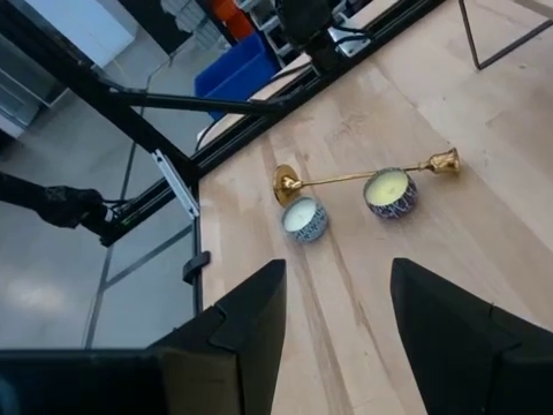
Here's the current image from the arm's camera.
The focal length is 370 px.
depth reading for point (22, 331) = 9 ft
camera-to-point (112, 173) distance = 11 ft
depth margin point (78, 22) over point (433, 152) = 13 ft
